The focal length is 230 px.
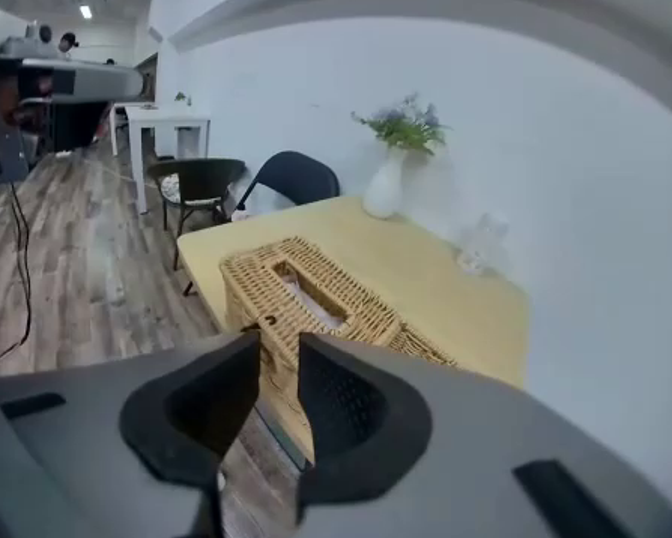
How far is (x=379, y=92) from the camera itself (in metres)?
0.590

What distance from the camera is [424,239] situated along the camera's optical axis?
631 mm

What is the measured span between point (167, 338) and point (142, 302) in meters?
0.259

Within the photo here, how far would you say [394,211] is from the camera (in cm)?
65.4

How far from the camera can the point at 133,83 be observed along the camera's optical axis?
0.093m

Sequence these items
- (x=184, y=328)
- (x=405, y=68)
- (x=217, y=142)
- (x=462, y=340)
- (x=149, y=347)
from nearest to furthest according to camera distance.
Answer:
(x=462, y=340) < (x=405, y=68) < (x=149, y=347) < (x=184, y=328) < (x=217, y=142)

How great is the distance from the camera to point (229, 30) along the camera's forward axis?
33.69 inches

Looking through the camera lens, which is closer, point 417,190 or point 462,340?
point 462,340

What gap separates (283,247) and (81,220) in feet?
6.340

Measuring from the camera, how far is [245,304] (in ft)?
0.711

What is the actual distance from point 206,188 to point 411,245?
1.006 metres

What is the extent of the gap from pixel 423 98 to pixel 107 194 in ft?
7.803

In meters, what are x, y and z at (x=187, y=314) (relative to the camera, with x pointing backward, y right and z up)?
(-0.968, -0.712, -0.253)

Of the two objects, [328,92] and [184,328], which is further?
[184,328]

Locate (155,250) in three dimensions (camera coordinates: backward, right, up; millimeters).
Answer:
(-1146, -1124, 81)

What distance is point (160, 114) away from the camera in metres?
1.086

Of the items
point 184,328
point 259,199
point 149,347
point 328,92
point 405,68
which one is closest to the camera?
point 405,68

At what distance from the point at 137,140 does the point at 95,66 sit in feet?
5.611

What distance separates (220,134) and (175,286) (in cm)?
108.4

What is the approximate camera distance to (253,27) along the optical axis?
75.0 cm

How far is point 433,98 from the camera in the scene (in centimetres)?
51.4

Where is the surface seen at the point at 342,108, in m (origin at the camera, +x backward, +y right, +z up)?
(-0.687, 0.044, 0.556)

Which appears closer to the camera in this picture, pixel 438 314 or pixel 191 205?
pixel 438 314
